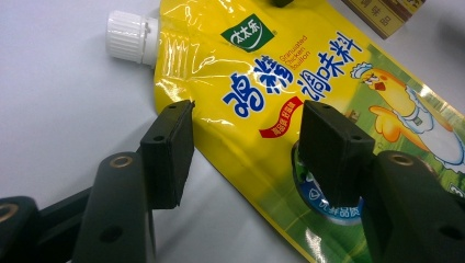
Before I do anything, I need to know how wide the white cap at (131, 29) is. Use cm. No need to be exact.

about 2 centimeters

